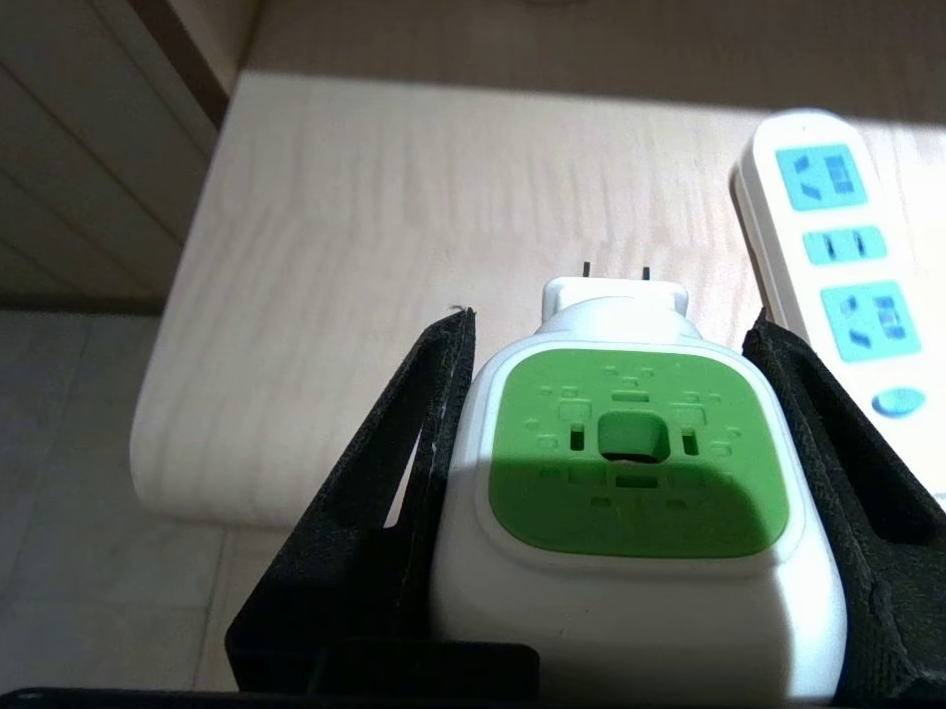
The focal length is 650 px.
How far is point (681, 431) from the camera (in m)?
0.085
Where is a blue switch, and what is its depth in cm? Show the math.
Position in the image: (897, 401)
Endpoints: (872, 402), (923, 402)
Size in pixels = 923 - 872 = 51 px
Physical size ≈ 1.9 cm
Depth = focal length × physical size / size in pixels = 650 × 1.9 / 51 = 24.2 cm
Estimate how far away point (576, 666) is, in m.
0.069
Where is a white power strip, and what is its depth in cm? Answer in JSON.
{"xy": [821, 228], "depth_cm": 26.8}
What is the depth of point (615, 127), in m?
0.325
